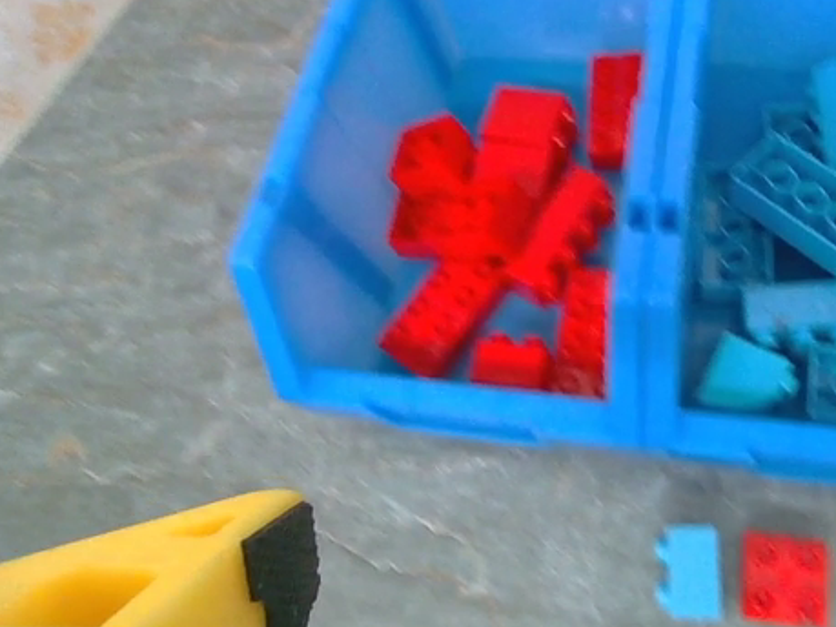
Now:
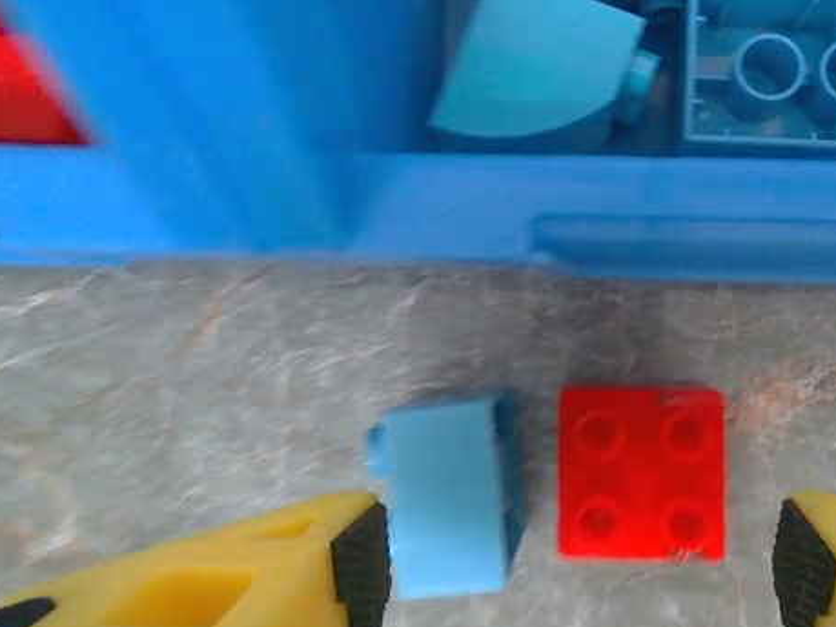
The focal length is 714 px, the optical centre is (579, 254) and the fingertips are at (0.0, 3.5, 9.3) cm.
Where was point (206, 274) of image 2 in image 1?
[563, 458]
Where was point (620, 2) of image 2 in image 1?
[779, 351]
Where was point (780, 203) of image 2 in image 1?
out of view
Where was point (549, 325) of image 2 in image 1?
[734, 503]
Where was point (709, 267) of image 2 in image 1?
[823, 476]
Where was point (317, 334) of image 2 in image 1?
[615, 495]
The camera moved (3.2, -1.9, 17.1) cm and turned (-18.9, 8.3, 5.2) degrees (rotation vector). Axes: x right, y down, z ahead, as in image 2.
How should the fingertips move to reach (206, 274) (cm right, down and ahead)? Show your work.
Same point in image 1: (563, 458)
Lens distortion: small
Without the rotation = (563, 458) rotated by (18.9, -8.3, -5.2) degrees = (468, 223)
Shift in x = 468 − 206 = 262 px
Pixels from centre = 468 − 579 = -111 px
Depth = (focal length × move right − pixels from centre × move ahead) ÷ shift = (714 × 3.2 − (-111) × 17.1) ÷ 262 = (2284.8 − (-1898.1)) ÷ 262 = 4182.9 ÷ 262 = 16.0 cm
Right of the camera = (x − centre x) × depth ÷ focal length = (206 − 579) × 16.0 ÷ 714 = -8.4 cm
Down from the camera = (y − centre y) × depth ÷ focal length = (274 − 254) × 16.0 ÷ 714 = 0.4 cm
From the fingertips = (right, down, depth) − fingertips = (-8.4, 0.4, 16.0) − (0.0, 3.5, 9.3) = (-8.4, -3.1, 6.7) cm
Is that point where the fingertips would close? no
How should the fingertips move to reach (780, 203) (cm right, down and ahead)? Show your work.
Same point in image 1: out of view, so can't triangulate
Depth by eye ≈ 10.0 cm
Right of the camera = (x − centre x) × depth ÷ focal length = (780 − 579) × 10.0 ÷ 714 = 2.8 cm
Down from the camera = (y − centre y) × depth ÷ focal length = (203 − 254) × 10.0 ÷ 714 = -0.7 cm
From the fingertips = (right, down, depth) − fingertips = (2.8, -0.7, 10.0) − (0.0, 3.5, 9.3) = (2.8, -4.2, 0.7) cm
Is that point where the fingertips would close? no
